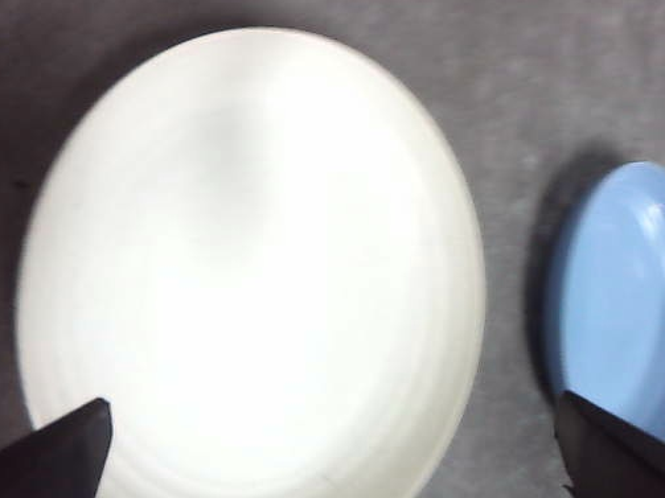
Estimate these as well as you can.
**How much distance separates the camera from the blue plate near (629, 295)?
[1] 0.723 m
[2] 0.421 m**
[2] 0.421 m

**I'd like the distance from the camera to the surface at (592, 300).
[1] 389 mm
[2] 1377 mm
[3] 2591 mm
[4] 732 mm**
[1] 389 mm

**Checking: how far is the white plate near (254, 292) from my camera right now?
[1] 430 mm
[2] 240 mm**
[2] 240 mm

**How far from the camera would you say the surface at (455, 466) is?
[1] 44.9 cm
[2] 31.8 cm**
[2] 31.8 cm

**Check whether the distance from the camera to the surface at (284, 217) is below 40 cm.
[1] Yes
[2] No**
[1] Yes

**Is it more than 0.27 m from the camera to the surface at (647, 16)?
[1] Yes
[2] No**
[1] Yes

